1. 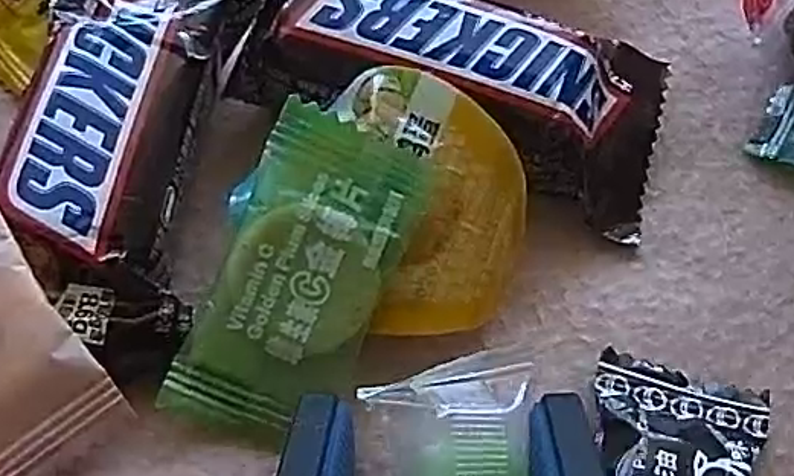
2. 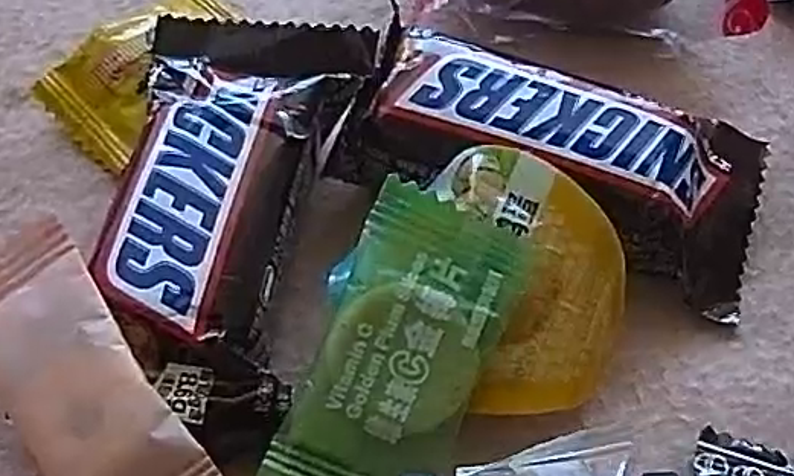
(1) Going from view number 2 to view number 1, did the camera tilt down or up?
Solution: down
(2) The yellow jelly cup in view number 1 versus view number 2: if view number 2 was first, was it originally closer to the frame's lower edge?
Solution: yes
